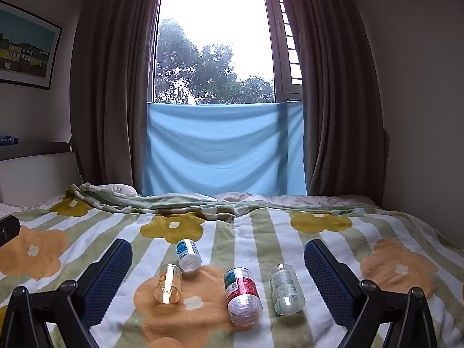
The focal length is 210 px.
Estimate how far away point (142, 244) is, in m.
0.637
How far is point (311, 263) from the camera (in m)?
0.101
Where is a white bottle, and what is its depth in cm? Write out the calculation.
Location: (189, 257)
Opposite edges: (177, 258), (198, 251)
Span in pixels = sqrt((198 - 177)**2 + (258 - 251)**2) = 22 px
True span ~ 5.8 cm
Depth = focal length * true span / span in pixels = 210 * 5.8 / 22 = 55.4 cm
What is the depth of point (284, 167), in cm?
131.1
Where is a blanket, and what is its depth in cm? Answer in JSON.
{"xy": [187, 343], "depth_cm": 28.2}
